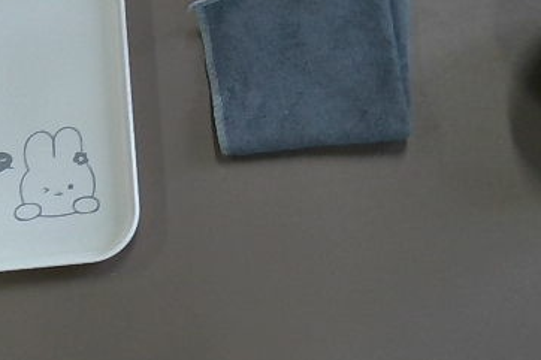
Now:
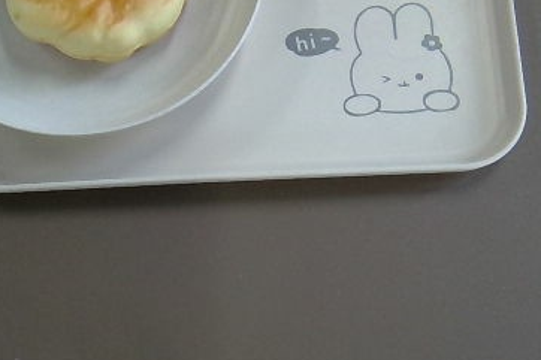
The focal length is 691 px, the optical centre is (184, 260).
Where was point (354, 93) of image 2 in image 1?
[23, 202]
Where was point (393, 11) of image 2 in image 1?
[53, 134]
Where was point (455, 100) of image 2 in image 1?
[96, 204]
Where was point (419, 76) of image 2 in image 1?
[70, 186]
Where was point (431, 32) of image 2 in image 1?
[80, 149]
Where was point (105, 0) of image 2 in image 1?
out of view
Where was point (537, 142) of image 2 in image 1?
[157, 234]
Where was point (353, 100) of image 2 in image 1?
[21, 208]
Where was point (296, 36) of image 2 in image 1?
out of view
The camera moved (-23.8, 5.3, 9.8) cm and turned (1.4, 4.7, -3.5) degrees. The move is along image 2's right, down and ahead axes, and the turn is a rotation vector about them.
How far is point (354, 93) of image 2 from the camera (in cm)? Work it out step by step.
Match in image 1: (23, 202)
Lens distortion: small
Corrected for the turn = (23, 202) rotated by (-1.4, -4.7, 3.5) degrees = (-34, 206)
Shift in x = -34 - 354 = -388 px
Pixels from centre = -34 - 184 = -218 px
Depth = (focal length * move right - pixels from centre * move ahead) / shift = (691 * (-23.8) - (-218) * 9.8) / (-388) = (-16445.8 - (-2136.4)) / (-388) = -14309.4 / (-388) = 36.9 cm
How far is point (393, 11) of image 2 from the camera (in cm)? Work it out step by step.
Match in image 1: (53, 134)
Lens distortion: small
Corrected for the turn = (53, 134) rotated by (-1.4, -4.7, 3.5) degrees = (2, 140)
Shift in x = 2 - 393 = -391 px
Pixels from centre = 2 - 184 = -182 px
Depth = (focal length * move right - pixels from centre * move ahead) / shift = (691 * (-23.8) - (-182) * 9.8) / (-391) = (-16445.8 - (-1783.6)) / (-391) = -14662.2 / (-391) = 37.5 cm
